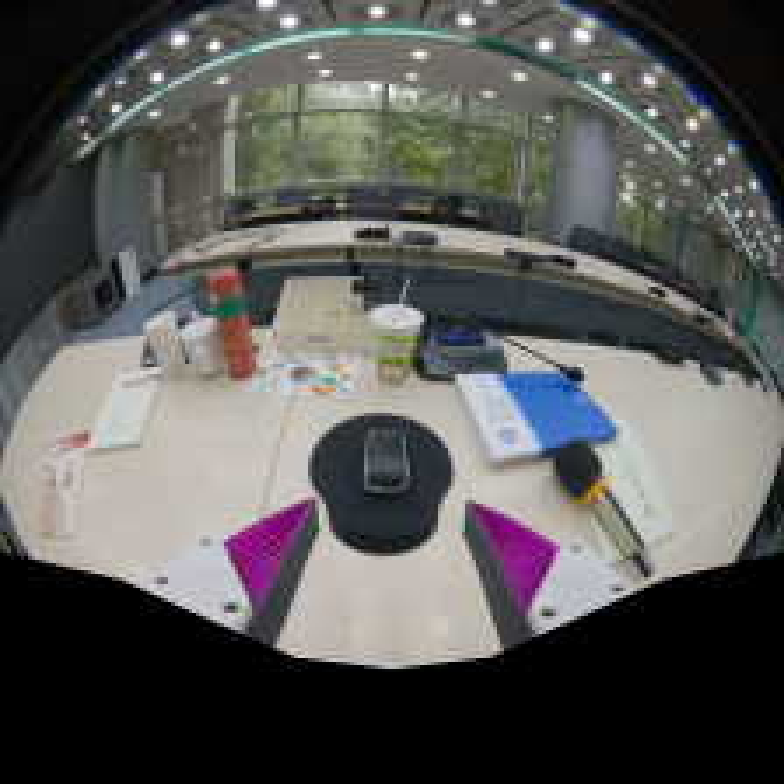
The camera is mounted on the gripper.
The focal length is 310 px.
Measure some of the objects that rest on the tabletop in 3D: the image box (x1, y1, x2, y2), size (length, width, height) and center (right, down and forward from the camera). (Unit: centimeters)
black conference microphone: [553, 441, 654, 578], [29.9, 6.4, 7.4], [33.2, 18.8, 32.0] cm

